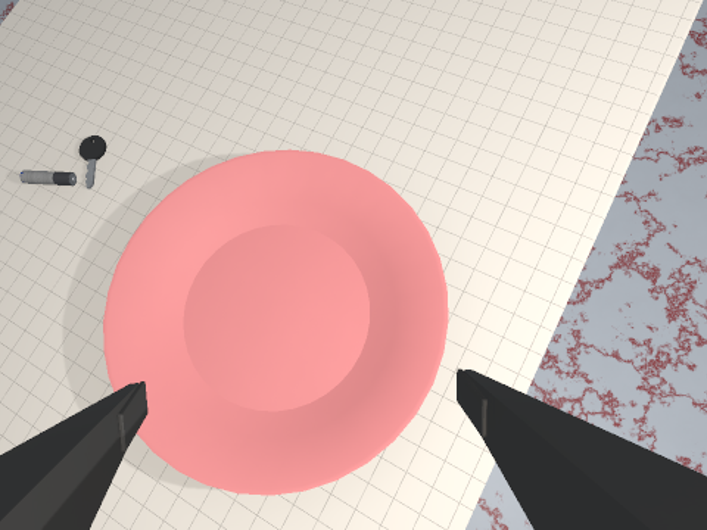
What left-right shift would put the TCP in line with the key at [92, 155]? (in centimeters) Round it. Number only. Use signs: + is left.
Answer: 16
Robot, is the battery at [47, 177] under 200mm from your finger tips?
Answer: Nope
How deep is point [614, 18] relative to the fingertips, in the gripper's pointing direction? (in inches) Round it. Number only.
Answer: 11
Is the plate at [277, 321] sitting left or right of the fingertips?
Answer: left
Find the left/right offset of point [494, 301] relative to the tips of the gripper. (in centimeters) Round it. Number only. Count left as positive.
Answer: -12
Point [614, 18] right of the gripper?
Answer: Yep
